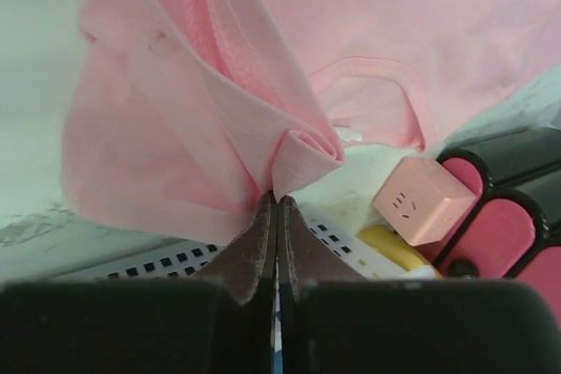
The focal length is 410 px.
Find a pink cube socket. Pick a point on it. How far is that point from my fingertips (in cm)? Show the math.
Where the fingertips would meet: at (277, 206), depth ~ 14.9 cm
Pink cube socket: at (422, 199), depth ~ 36.3 cm
Ahead = object depth - fingertip depth = 36.3 - 14.9 = 21.4 cm
Right of the fingertips ~ 12.7 cm
Down from the fingertips ~ 2.5 cm
Distance = sqrt(ahead**2 + right**2 + down**2) = sqrt(21.4**2 + 12.7**2 + 2.5**2) = 25.0 cm
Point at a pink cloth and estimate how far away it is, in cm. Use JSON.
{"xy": [254, 26], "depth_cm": 16.3}
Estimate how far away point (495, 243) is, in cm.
37.7
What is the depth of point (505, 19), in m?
0.324
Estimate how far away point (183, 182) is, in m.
0.204
